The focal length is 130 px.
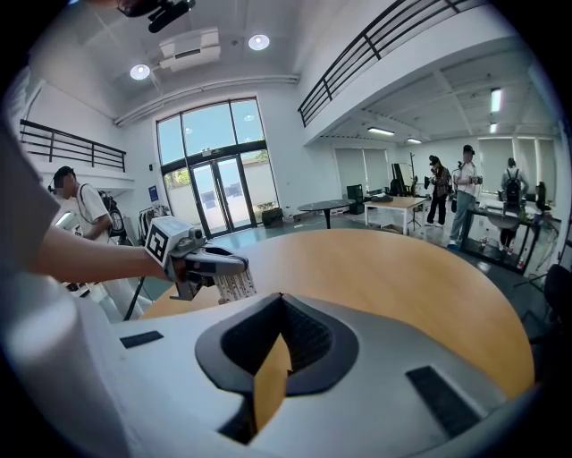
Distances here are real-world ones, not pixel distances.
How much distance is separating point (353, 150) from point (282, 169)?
109.62 inches

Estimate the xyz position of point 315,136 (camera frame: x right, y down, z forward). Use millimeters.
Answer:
(841, -2449, 3079)

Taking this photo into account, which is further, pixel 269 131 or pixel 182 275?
pixel 269 131

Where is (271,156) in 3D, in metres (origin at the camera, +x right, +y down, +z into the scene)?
(-0.361, -2.082, 3.577)

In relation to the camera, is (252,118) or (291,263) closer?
(291,263)

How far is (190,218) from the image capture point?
3.53 m

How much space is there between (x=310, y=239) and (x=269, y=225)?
10.753 ft

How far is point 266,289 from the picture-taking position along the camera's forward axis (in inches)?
12.99

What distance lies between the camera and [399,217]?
307.7cm

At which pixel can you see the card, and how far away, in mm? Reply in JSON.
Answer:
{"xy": [235, 284], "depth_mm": 239}

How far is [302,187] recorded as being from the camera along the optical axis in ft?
13.02

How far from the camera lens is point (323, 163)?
155.21 inches

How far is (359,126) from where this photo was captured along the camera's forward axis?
2.85 meters

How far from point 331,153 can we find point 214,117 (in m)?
3.79

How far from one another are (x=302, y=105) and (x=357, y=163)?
2713 millimetres

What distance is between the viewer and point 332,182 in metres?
4.16

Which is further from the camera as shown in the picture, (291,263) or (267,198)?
(267,198)

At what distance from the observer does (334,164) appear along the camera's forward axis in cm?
403.4
